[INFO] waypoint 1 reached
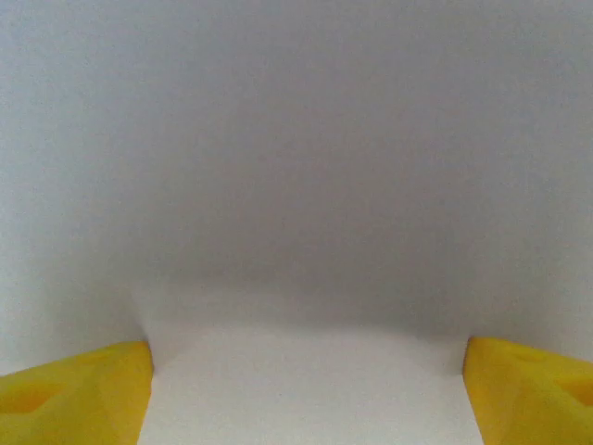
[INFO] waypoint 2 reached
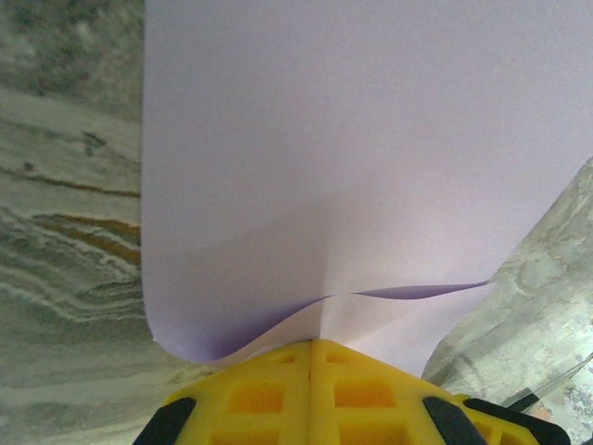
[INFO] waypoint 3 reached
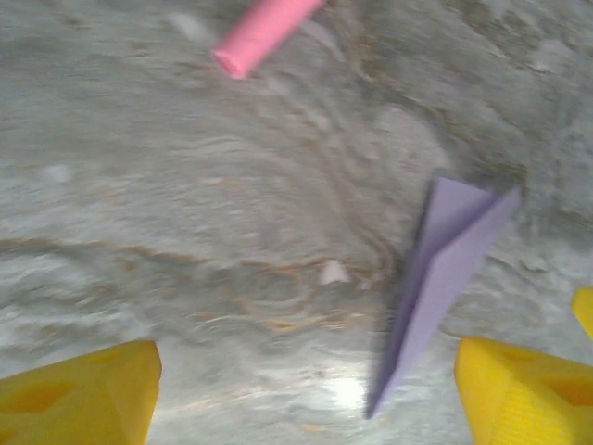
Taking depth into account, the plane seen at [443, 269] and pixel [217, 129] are 20.2 cm apart.
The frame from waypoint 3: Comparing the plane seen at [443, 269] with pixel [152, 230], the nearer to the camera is pixel [152, 230].
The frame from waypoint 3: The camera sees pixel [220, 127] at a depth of 22.6 cm.
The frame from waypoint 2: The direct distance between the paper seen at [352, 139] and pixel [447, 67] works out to 2.0 cm.
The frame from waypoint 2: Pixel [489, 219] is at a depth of 10.0 cm.
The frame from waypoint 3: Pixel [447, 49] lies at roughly 28.7 cm from the camera.
